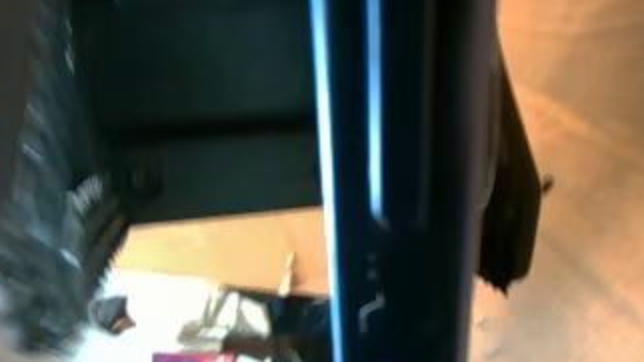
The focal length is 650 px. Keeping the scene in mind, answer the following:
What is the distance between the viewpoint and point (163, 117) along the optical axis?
13.6cm

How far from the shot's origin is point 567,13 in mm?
351

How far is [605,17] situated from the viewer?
311 millimetres

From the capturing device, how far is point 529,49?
1.320 feet

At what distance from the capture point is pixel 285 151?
0.144 meters

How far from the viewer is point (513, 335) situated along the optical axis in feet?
1.244

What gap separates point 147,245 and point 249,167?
78.9 cm

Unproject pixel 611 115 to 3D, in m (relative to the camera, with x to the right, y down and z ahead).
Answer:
(0.137, -0.032, 0.294)

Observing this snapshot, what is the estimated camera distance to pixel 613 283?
0.278 m

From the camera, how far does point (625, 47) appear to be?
289 mm

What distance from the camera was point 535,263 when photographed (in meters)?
0.358

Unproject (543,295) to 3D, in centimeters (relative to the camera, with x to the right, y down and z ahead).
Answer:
(12.3, 6.3, 34.5)

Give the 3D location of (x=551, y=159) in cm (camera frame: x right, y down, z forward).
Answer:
(12.9, -1.2, 35.2)

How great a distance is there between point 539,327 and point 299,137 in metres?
0.253
